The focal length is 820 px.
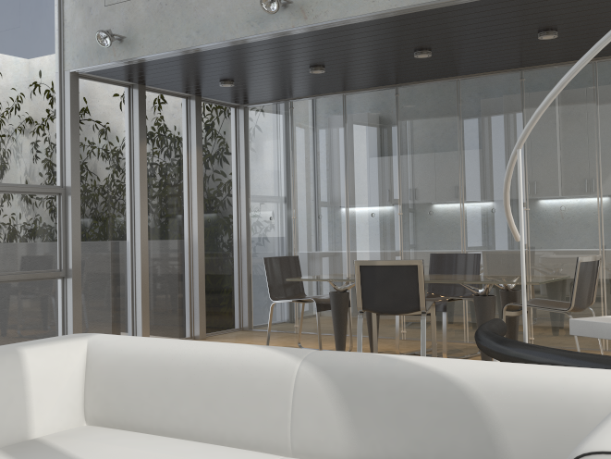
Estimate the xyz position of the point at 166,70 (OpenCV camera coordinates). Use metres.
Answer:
(-1.30, -1.49, 7.61)

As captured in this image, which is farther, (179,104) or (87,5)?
(179,104)

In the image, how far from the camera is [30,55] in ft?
23.7

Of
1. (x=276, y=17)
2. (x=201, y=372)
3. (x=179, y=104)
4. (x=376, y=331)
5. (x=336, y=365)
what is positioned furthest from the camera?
(x=179, y=104)

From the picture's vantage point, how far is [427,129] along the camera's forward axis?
8578 mm

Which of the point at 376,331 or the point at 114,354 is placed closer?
the point at 114,354

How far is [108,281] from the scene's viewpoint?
800 cm

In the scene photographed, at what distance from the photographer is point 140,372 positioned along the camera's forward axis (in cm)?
326

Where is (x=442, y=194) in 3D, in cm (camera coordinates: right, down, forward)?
(141, -36, 851)

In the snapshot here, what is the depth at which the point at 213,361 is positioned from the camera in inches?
122

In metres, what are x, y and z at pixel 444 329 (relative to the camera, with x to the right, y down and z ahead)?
(1.20, 0.87, 7.19)

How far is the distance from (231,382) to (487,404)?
37.8 inches

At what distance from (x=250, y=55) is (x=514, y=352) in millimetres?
4509

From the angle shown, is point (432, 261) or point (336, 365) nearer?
point (336, 365)

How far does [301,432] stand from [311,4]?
13.2ft

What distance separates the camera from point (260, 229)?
9.72 meters

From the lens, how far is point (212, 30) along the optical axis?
6.58 meters

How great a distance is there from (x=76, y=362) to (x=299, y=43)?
3.98 m

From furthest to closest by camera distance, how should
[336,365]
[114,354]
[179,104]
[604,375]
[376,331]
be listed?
[179,104], [376,331], [114,354], [336,365], [604,375]

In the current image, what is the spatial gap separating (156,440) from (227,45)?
425cm

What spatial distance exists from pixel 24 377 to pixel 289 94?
251 inches

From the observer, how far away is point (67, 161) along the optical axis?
7.48 meters

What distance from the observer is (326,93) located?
9090mm
